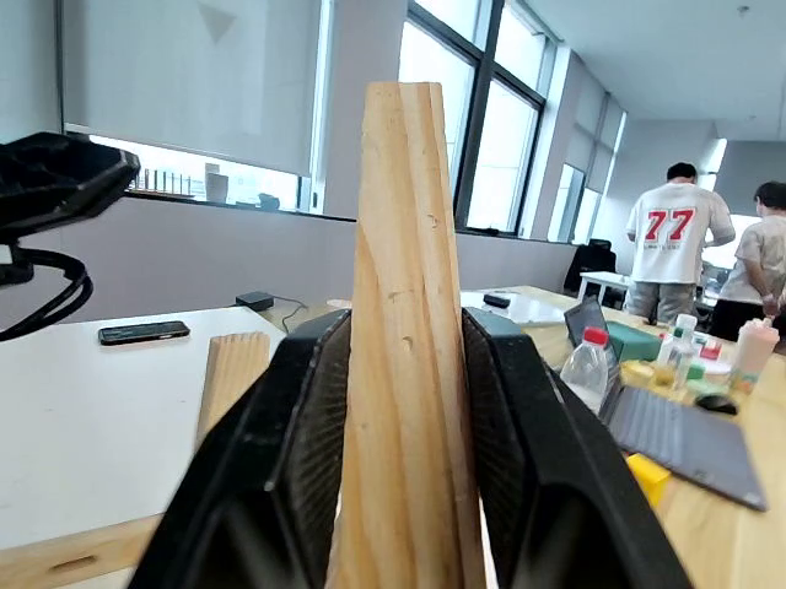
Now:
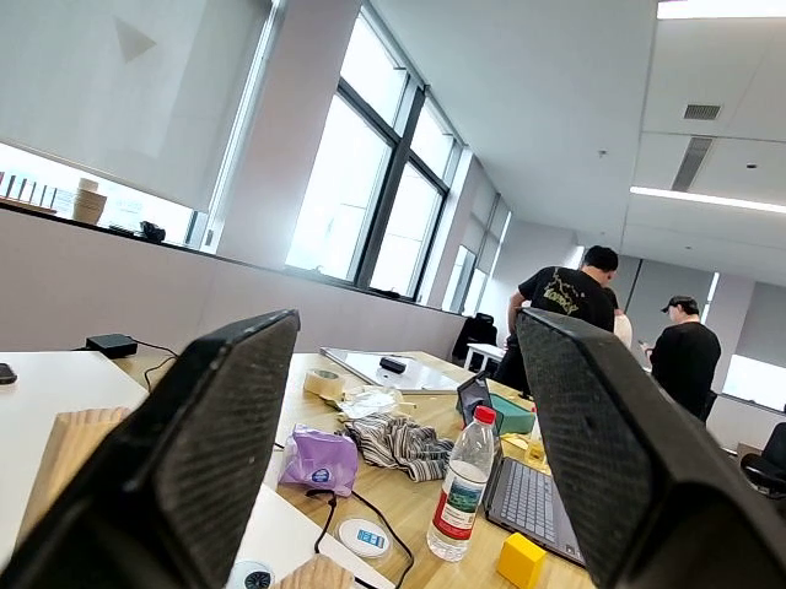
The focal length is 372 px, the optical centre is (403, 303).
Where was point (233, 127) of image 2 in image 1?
[316, 84]
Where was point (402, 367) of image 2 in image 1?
[506, 302]
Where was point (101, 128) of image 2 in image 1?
[209, 114]
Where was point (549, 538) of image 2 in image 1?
[676, 461]
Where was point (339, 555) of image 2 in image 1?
hidden
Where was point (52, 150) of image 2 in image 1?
[176, 143]
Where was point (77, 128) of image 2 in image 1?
[191, 118]
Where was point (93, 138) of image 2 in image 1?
[205, 124]
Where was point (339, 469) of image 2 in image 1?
hidden
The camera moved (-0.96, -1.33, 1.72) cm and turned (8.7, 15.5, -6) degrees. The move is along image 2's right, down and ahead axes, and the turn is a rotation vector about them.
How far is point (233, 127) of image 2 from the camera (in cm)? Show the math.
Match in image 1: (316, 84)
Lens distortion: small
With the camera's turn undone = (316, 84) rotated by (-8.7, -15.5, 6) degrees = (234, 125)
Shift in y = 125 − 127 = -2 px, too small to triangulate
Depth ≈ 214.2 cm
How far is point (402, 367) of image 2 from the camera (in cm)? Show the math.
Match in image 1: (506, 302)
Lens distortion: small
With the camera's turn undone = (506, 302) rotated by (-8.7, -15.5, 6) degrees = (400, 364)
Shift in y = 364 − 367 = -3 px, too small to triangulate
Depth ≈ 156.5 cm
